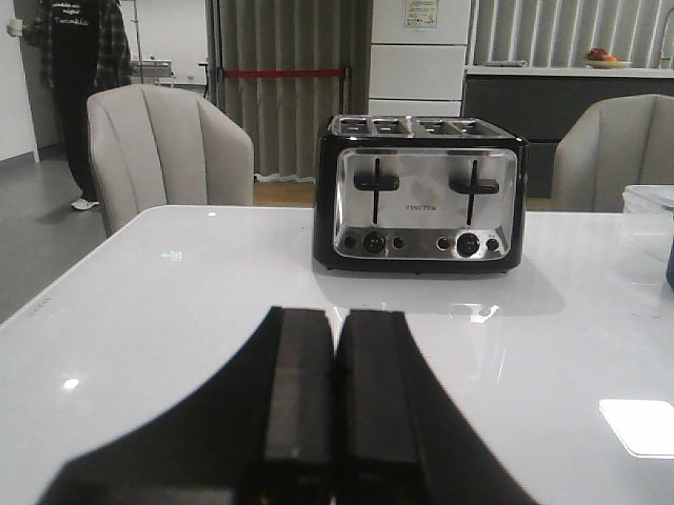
Estimate how far the spot at (407,432) lies from the spot at (55,408) in the physical scene. Roughly is fine. 417 millimeters
What's farther from the viewpoint: the spot at (55,408) or the spot at (160,233)? the spot at (160,233)
What is the distance between the camera and the spot at (407,432)? Roughly is fine. 78 millimeters
what is distance of the spot at (630,118) to the camera
Roughly is fine. 1632 millimeters
